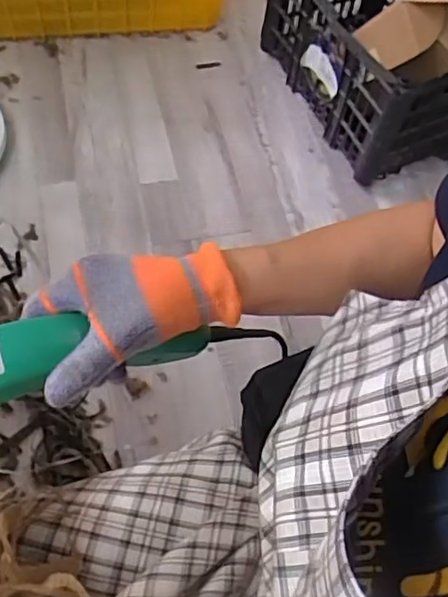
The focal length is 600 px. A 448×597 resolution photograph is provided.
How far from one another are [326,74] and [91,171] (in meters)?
0.54

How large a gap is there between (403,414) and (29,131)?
49.49 inches

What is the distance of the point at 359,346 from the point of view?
0.34 metres

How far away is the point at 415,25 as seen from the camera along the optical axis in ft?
3.36

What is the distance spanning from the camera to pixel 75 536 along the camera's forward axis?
48.1 cm

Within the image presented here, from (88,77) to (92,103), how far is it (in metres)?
0.07

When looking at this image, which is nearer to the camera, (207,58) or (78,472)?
(78,472)

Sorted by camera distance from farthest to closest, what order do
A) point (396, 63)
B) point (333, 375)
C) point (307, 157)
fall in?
point (307, 157)
point (396, 63)
point (333, 375)

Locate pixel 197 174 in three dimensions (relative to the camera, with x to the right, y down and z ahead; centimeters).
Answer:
(-5.6, -26.5, 130.4)

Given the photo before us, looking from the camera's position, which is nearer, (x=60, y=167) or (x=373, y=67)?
(x=373, y=67)

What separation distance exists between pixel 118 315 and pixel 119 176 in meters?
0.96

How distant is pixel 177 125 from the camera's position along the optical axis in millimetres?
1357

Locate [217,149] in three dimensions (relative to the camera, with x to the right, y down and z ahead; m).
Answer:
(-0.015, -0.328, 1.344)

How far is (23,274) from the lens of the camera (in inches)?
45.63

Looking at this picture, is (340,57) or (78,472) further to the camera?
(340,57)

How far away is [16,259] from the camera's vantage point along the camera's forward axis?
117.4cm

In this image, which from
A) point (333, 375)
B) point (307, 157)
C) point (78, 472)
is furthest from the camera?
point (307, 157)

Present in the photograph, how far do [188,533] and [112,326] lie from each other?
0.21 m

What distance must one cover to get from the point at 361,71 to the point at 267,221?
336 millimetres

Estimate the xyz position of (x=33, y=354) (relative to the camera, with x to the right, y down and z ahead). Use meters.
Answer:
(-0.115, 0.034, 0.364)

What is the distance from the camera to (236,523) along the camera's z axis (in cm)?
46.9

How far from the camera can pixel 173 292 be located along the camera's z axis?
1.255 ft

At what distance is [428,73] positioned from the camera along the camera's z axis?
3.714 feet
